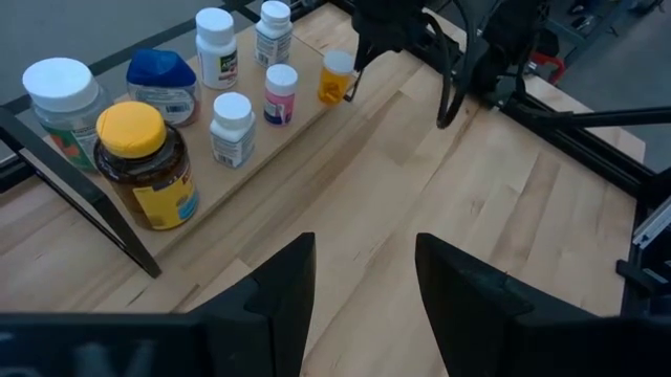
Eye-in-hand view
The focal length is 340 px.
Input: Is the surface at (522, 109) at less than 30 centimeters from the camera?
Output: No.
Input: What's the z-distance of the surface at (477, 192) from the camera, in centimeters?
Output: Roughly 55.2 centimeters.
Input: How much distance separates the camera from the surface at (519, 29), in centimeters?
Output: Close to 57.2 centimeters.
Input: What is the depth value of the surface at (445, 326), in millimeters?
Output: Roughly 86 millimeters.
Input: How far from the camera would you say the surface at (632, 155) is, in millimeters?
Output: Close to 690 millimeters.
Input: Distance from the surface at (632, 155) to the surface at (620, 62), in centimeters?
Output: Around 271.0 centimeters.
